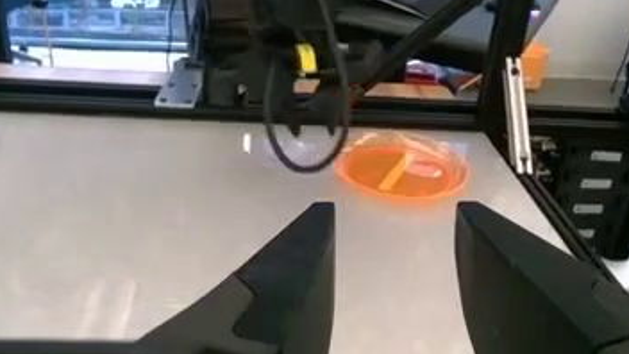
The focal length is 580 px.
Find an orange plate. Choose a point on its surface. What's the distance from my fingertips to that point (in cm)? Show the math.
Where the fingertips would meet: pixel (393, 225), depth ≈ 11.0 cm
Orange plate: pixel (408, 168), depth ≈ 67.0 cm
Ahead = object depth − fingertip depth = 67.0 − 11.0 = 56.0 cm
Right of the fingertips ≈ 6.9 cm
Down from the fingertips ≈ 3.3 cm
Straight-line distance = √(ahead² + right² + down²) = √(56.0² + 6.9² + 3.3²) = 56.5 cm
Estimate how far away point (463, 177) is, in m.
0.662
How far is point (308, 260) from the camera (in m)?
0.078
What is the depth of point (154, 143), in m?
0.669
